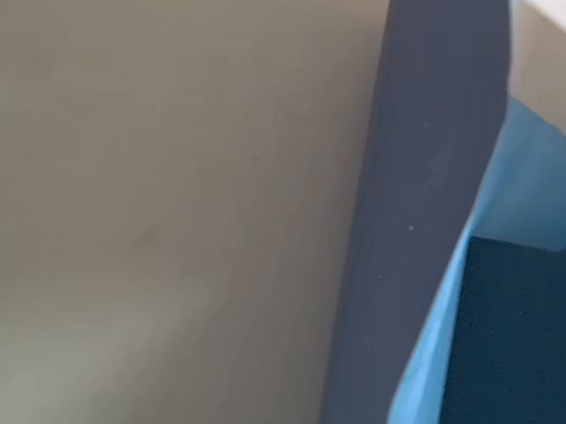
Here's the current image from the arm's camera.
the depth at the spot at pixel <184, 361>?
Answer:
16.2 cm
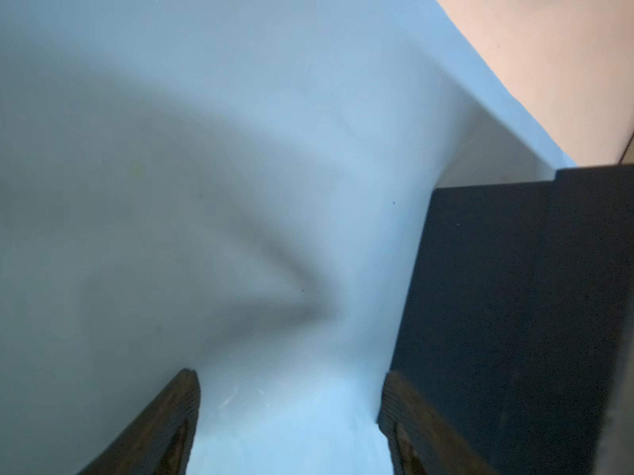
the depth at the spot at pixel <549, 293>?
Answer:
9.8 cm
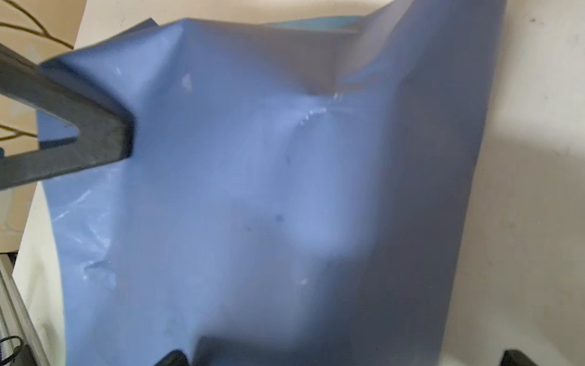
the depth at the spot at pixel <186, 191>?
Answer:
10.8 cm
